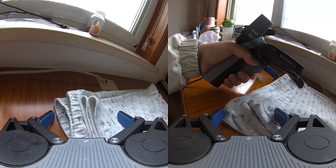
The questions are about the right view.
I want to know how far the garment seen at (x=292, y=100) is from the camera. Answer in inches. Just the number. 8.1
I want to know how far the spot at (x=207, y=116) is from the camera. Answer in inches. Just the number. 3.4
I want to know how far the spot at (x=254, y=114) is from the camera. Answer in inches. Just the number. 6.2
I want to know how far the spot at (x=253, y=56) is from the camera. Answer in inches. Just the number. 8.1
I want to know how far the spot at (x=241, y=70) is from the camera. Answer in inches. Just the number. 8.8
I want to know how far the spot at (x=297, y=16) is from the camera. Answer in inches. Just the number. 16.3
